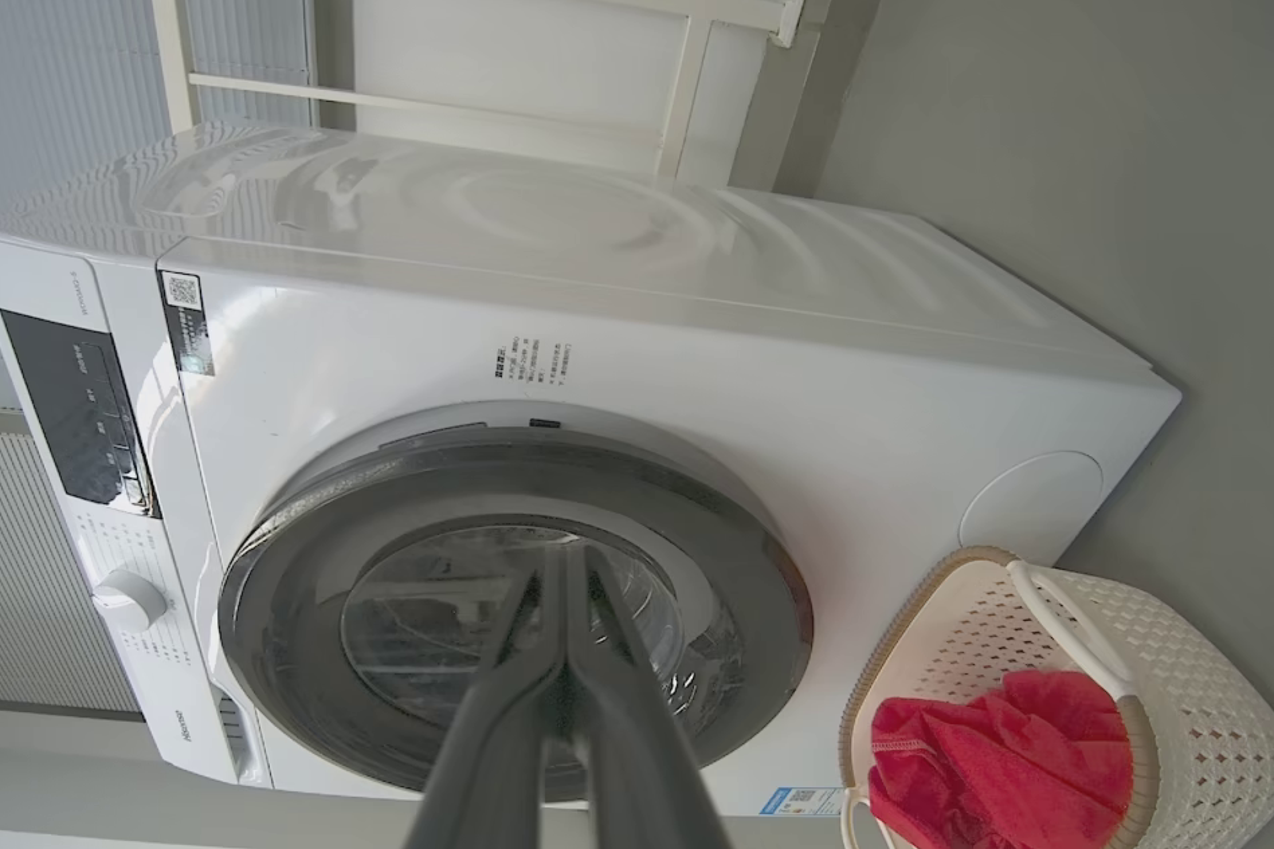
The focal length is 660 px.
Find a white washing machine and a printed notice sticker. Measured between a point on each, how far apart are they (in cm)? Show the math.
White washing machine: pixel (399, 360), depth ≈ 41.4 cm
Printed notice sticker: pixel (536, 360), depth ≈ 41.2 cm
Gap in the image plane ≈ 8.6 cm
Depth gap = 41.4 - 41.2 = 0.2 cm
Straight-line distance = √(gap in the image plane² + depth gap²) = √(8.6² + 0.2²) = 8.6 cm
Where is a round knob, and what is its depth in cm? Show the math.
Pixel: (130, 604)
Edges: (104, 578), (151, 624)
Apparent size = √((151 - 104)² + (624 - 578)²) = 66 px
Actual size ≈ 4.9 cm
Distance from the camera = focal length × actual size / apparent size = 660 × 4.9 / 66 = 49.0 cm
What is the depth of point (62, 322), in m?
0.396
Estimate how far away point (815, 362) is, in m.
0.403
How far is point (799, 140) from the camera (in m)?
1.070
